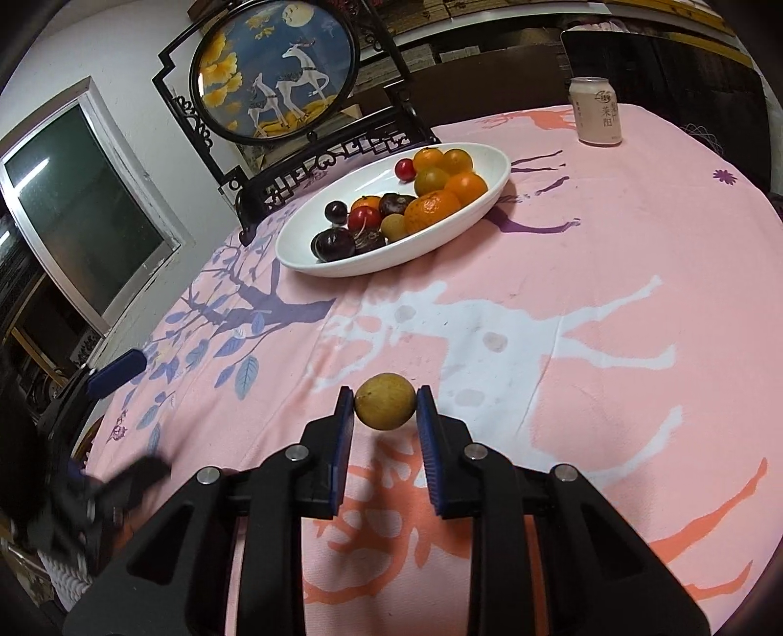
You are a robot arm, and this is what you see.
the small yellow-brown fruit at [385, 401] is the destination; in depth from the camera, the white bowl at [343, 267] goes closer
For the white bowl at [343, 267] versus the small yellow-brown fruit at [385, 401] in the camera frame, the vertical direction is up.
